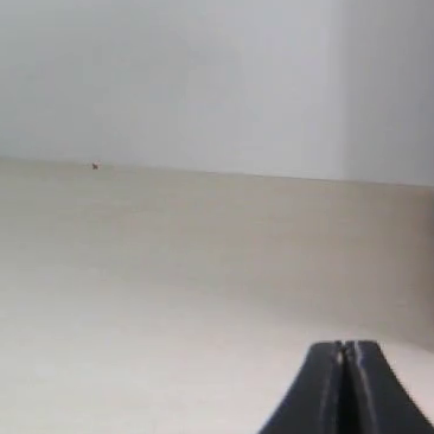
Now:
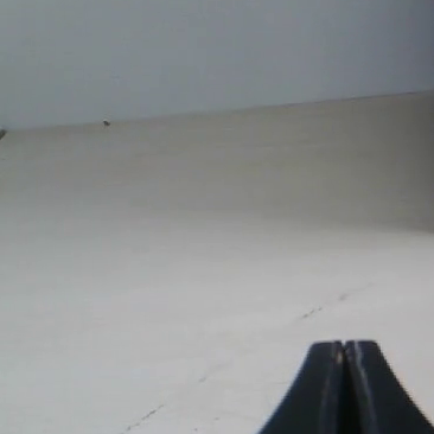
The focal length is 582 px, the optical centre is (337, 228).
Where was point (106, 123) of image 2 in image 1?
[95, 166]
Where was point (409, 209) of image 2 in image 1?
[397, 316]
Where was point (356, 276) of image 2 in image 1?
hidden
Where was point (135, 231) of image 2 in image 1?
[107, 296]
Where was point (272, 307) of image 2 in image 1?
[240, 411]
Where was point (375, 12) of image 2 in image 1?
[387, 104]
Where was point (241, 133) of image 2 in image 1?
[234, 200]
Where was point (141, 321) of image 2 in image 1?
[96, 407]
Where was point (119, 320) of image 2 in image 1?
[71, 402]
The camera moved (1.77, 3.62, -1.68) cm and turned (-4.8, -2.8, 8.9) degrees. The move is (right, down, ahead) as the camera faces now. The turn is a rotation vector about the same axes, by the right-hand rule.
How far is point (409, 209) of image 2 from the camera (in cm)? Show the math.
Match in image 1: (397, 316)
Lens distortion: small
Without the rotation = (397, 316) rotated by (4.8, 2.8, -8.9) degrees = (434, 255)
Disparity in y = 255 - 209 = 46 px
Pixels from centre = 255 - 228 = 27 px
Depth = (focal length * move down - pixels from centre * move ahead) / disparity = (582 * 3.62 - 27 * (-1.68)) / 46 = (2106.84 - (-45.36)) / 46 = 2152.2 / 46 = 46.8 cm
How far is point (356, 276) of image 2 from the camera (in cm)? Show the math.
Match in image 1: hidden, so can't triangulate
Depth ≈ 41.1 cm
